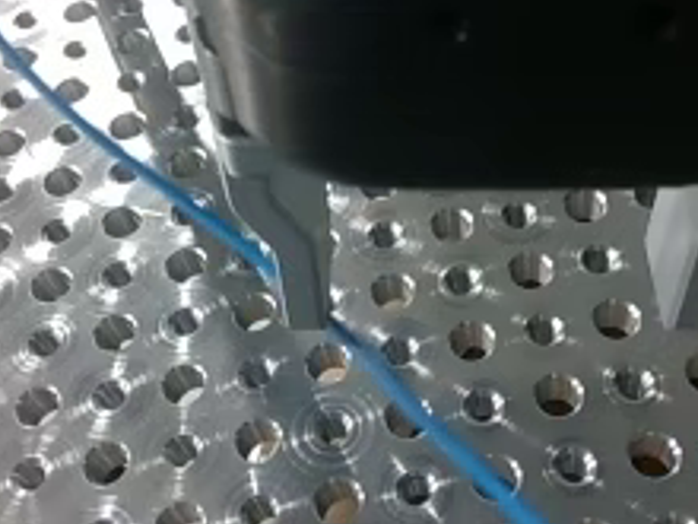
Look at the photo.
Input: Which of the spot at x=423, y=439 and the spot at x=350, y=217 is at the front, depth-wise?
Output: The spot at x=423, y=439.
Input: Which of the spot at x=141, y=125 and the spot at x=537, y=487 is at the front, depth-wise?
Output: The spot at x=537, y=487.
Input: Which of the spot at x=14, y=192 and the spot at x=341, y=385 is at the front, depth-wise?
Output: The spot at x=341, y=385.
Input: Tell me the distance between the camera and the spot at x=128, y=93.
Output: About 9.4 in.
